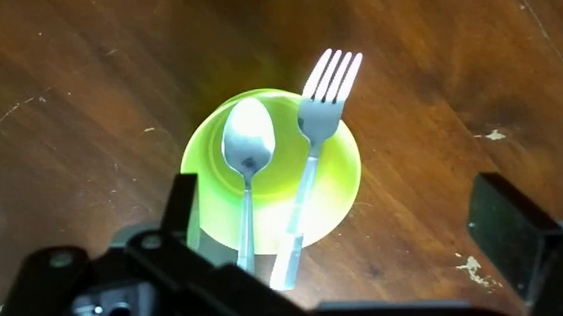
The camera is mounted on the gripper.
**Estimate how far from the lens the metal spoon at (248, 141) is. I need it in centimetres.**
about 32.5 centimeters

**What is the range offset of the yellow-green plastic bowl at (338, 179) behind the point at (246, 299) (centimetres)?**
about 26.0 centimeters

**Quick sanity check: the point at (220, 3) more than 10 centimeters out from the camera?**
yes

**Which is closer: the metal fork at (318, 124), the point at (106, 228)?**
the metal fork at (318, 124)

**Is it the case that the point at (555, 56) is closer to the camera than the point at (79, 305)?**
no

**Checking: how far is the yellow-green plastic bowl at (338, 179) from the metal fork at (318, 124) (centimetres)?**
about 5.1 centimeters

